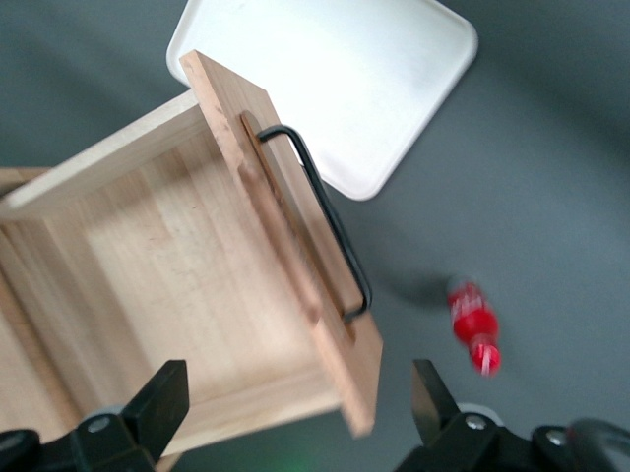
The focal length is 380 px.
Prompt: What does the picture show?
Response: An open wooden drawer with a black handle sits on a dark grey surface, with a white tray and a small red bottle nearby and gripper parts at the bottom edge.

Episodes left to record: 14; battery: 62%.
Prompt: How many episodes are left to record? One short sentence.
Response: There are 14 episodes left to record.

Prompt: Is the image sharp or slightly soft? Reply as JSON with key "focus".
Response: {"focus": "slightly soft"}

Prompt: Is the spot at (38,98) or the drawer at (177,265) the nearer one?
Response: the drawer at (177,265)

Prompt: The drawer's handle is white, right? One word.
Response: Black

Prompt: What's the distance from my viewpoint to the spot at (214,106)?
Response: about 213 millimetres

